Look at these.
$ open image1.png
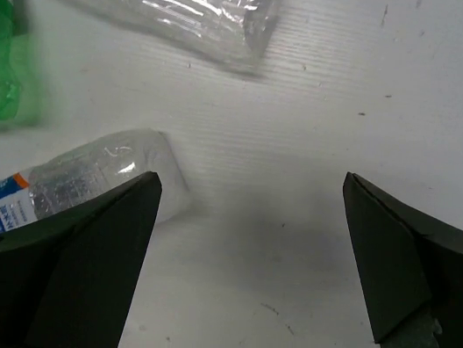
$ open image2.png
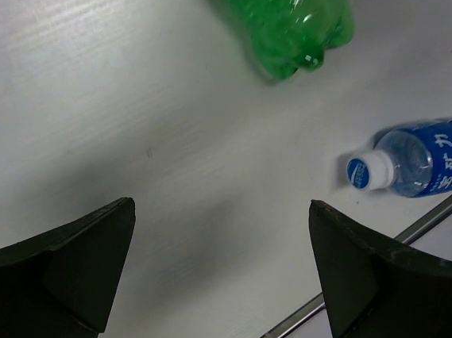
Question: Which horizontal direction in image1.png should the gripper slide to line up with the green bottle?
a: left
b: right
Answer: a

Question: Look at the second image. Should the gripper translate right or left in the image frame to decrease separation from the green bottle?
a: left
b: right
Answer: b

